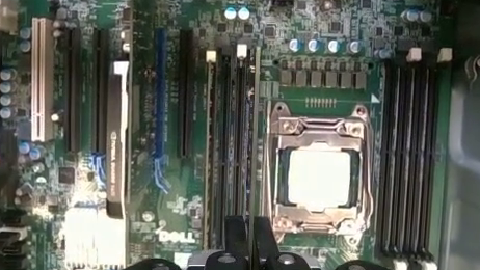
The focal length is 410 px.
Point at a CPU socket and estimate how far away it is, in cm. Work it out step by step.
Location: (317, 156)
Edge pixels: (319, 117), (319, 232)
Size in pixels = 232 - 117 = 115 px
True size: about 8.2 cm
Depth = focal length * true size / size in pixels = 410 * 8.2 / 115 = 29.2 cm
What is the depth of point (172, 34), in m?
0.29
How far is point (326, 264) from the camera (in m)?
0.29
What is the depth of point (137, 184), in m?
0.24
